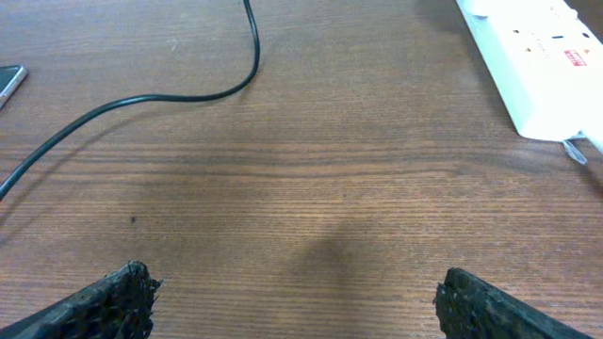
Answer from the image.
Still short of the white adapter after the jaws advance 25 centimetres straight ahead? no
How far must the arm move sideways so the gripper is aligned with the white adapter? 16.0 centimetres to the right
